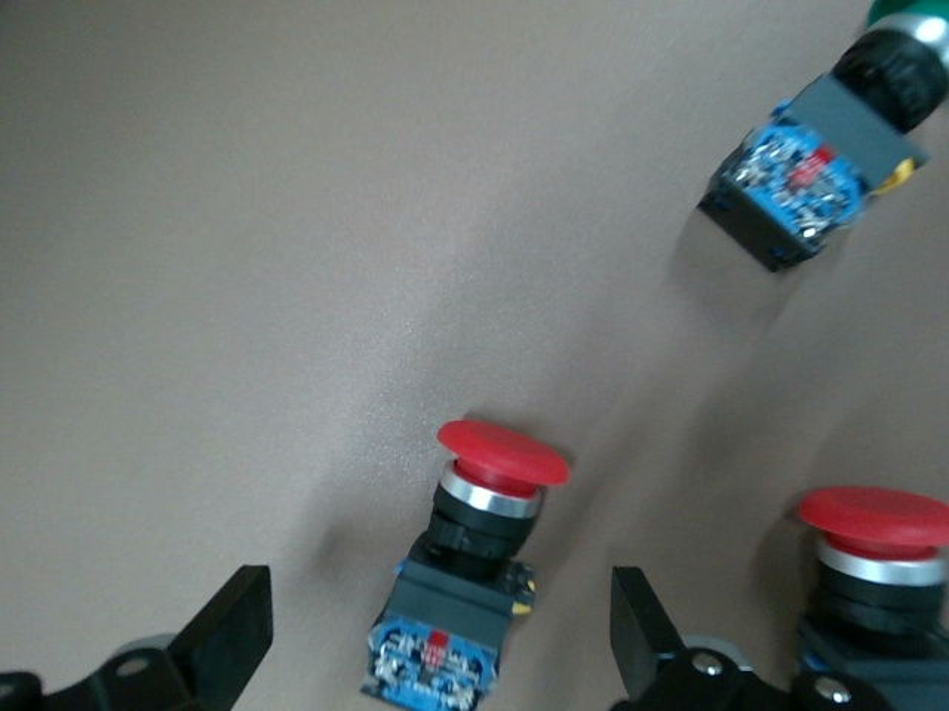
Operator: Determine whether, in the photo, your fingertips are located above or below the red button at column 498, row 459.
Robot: Below
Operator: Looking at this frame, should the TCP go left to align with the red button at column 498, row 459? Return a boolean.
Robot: False
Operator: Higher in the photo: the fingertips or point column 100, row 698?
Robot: The fingertips
